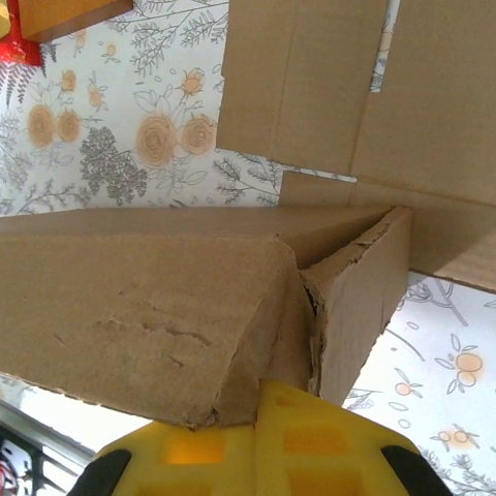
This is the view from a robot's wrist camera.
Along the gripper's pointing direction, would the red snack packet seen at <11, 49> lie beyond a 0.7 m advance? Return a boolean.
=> false
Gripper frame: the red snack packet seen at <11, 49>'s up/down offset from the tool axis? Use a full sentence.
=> In the end effector frame, the vertical misalignment between the approach axis and the red snack packet seen at <11, 49> is 0.082 m up.
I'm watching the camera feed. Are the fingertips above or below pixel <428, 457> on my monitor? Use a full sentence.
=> In the photo, the fingertips are above pixel <428, 457>.
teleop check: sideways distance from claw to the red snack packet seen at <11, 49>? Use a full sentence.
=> The lateral move that lines the hand up with the red snack packet seen at <11, 49> is 0.217 m left.
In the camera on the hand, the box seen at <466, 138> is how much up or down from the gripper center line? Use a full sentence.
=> Measured in the wrist cam image, the box seen at <466, 138>'s vertical distance from the end effector's aim line is 0.034 m up.
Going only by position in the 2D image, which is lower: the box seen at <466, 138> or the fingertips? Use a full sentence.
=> In the 2D image, the fingertips appear lower than the box seen at <466, 138>.
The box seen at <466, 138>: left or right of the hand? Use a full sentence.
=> With the gripper as reference, the box seen at <466, 138> sits to the right.
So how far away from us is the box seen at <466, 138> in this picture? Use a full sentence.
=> The range from the camera to the box seen at <466, 138> is 0.215 m.
